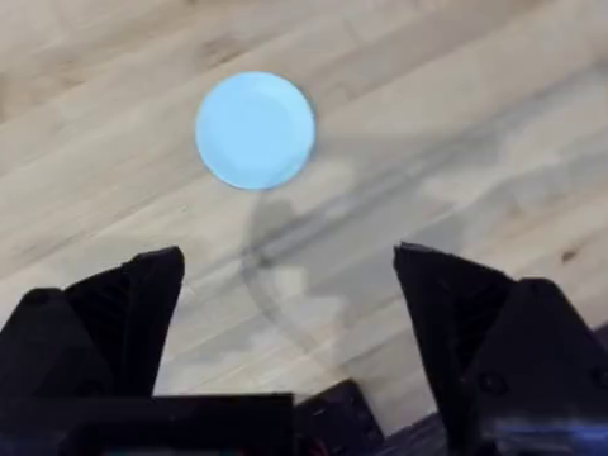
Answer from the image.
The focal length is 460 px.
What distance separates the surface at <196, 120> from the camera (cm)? 44.8 cm.
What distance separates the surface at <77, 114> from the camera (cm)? 44.5 cm.
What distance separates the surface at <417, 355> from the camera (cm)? 46.4 cm.
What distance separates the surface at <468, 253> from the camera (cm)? 46.5 cm.
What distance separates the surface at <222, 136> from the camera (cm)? 44.6 cm.
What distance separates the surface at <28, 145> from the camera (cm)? 44.3 cm.
